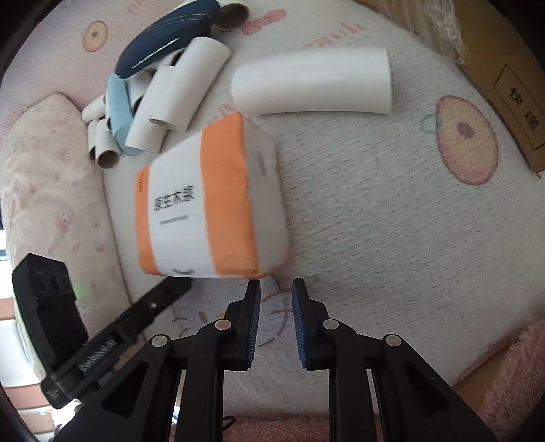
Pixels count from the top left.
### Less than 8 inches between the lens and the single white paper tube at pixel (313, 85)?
yes

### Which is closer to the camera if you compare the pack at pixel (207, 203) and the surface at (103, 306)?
the pack at pixel (207, 203)

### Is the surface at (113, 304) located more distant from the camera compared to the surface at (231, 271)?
yes

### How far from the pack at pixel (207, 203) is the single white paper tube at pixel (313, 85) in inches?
3.3 inches

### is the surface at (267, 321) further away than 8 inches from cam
no

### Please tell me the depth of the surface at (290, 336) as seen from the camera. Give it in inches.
5.1 inches

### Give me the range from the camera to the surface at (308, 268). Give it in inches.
4.9 inches

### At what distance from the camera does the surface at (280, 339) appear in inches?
5.2 inches

